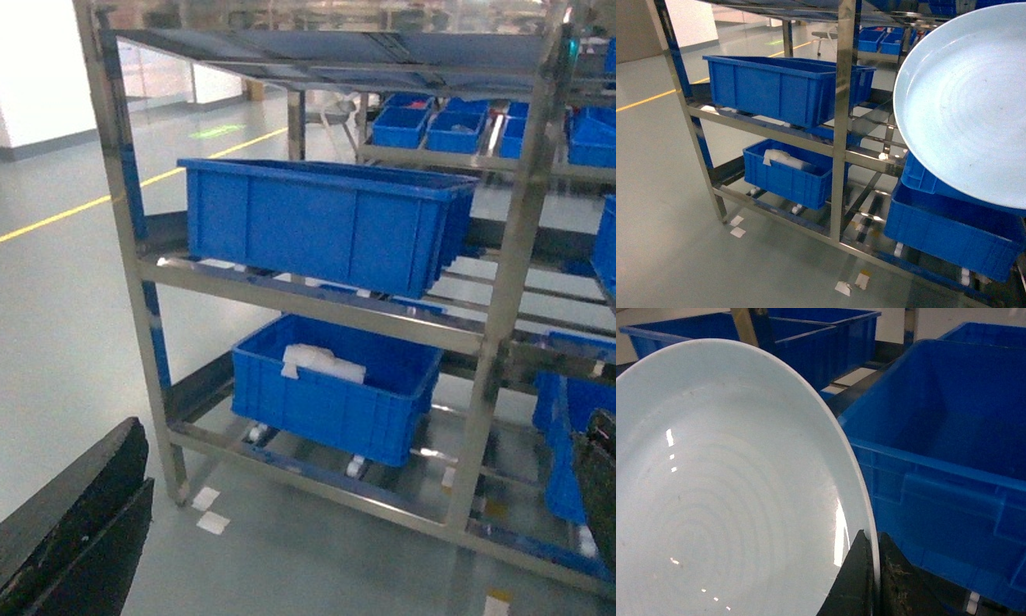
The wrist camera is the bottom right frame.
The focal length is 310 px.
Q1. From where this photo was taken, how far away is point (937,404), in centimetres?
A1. 71 centimetres

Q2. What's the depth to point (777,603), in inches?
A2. 4 inches

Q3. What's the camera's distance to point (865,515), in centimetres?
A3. 9 centimetres

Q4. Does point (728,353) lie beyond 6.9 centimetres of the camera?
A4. yes

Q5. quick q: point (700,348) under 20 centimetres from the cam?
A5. yes

